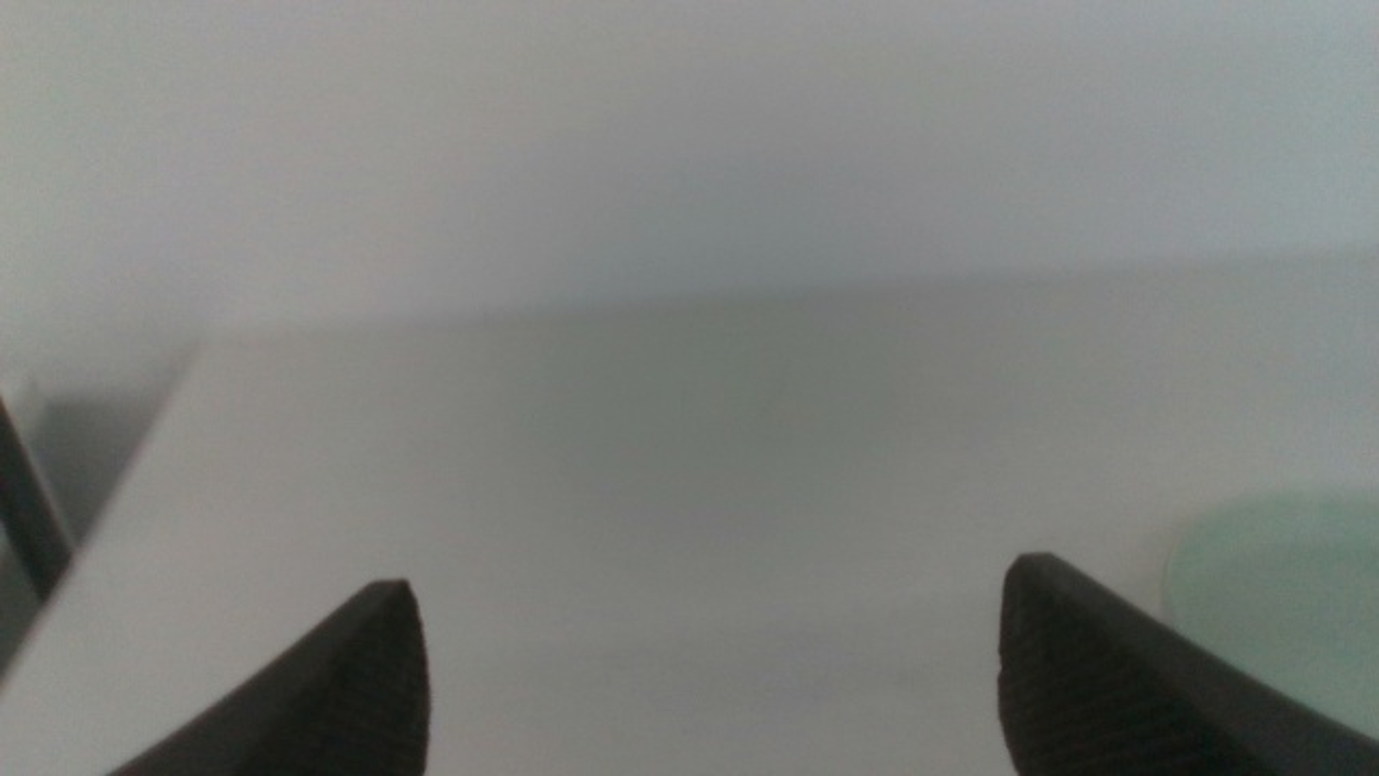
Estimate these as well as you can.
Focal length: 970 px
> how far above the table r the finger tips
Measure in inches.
7.9
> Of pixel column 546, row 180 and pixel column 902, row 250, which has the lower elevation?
pixel column 902, row 250
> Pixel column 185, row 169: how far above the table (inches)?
4.1
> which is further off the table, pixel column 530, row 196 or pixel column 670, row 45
pixel column 670, row 45
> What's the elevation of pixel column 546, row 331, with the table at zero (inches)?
0.0
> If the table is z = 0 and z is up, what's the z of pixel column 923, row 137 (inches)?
3.8
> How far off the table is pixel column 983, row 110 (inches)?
4.4
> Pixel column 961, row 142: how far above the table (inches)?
3.6
